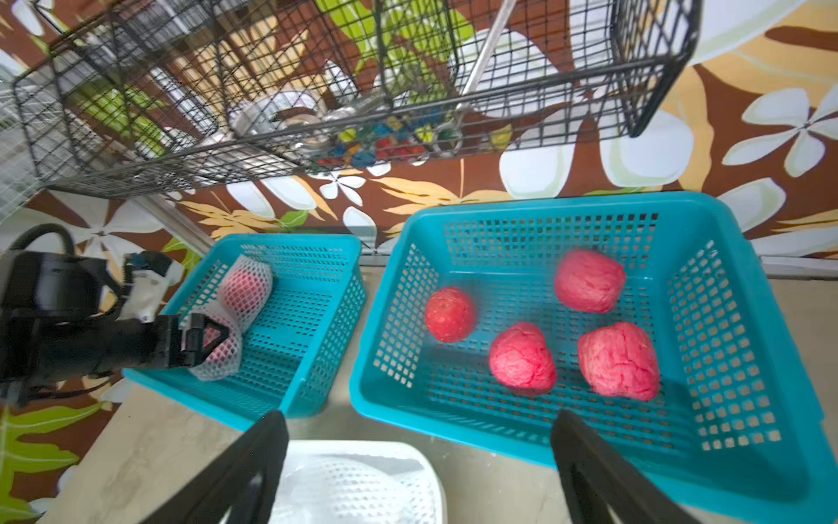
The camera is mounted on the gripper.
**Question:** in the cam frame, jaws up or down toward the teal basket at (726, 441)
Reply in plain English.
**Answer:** It's down.

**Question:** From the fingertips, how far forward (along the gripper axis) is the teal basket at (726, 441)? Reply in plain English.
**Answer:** Approximately 9.2 cm.

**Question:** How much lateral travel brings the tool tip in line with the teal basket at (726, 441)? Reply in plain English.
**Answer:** Approximately 24.9 cm to the right.

